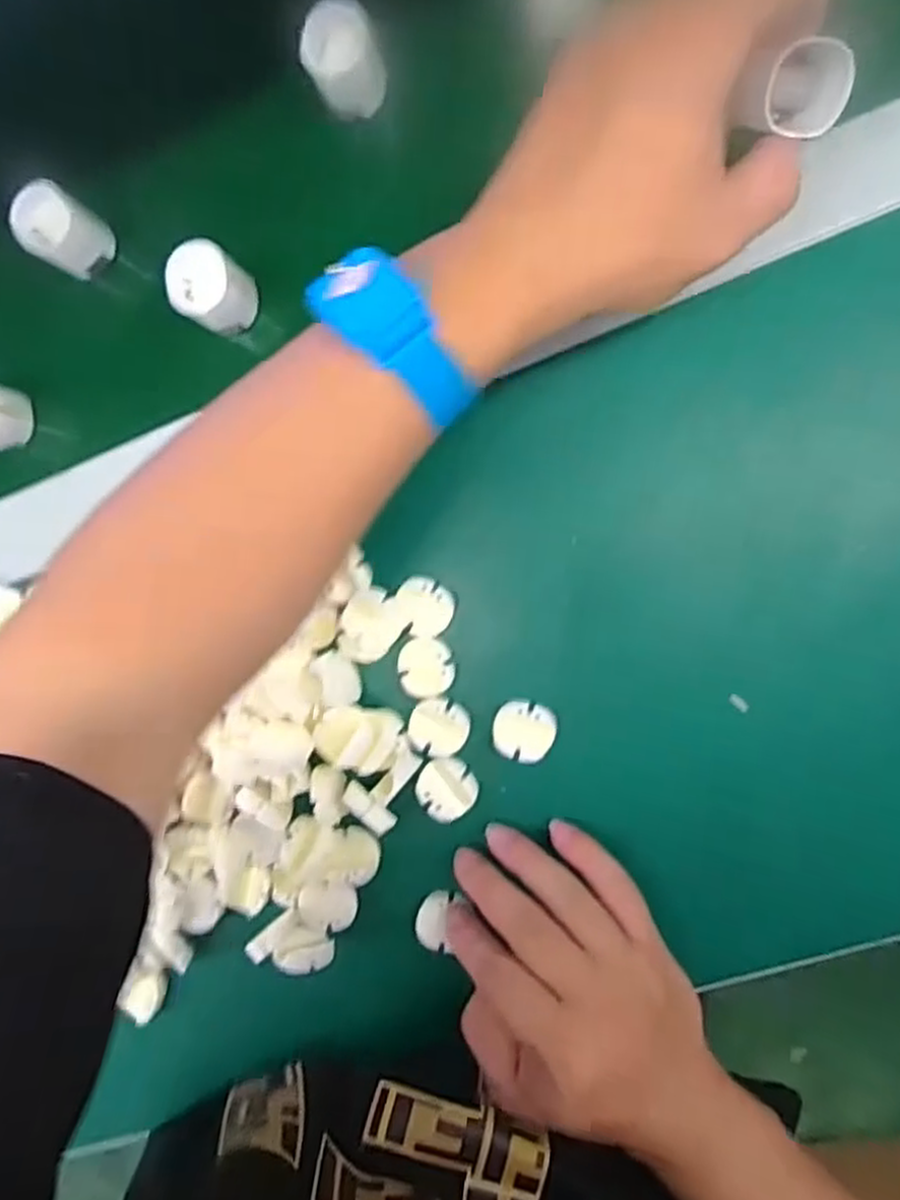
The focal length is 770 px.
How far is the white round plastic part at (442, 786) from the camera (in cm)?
36.4
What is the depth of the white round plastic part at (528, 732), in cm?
35.5
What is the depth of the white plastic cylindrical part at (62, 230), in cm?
37.0
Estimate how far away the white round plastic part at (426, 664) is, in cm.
36.1
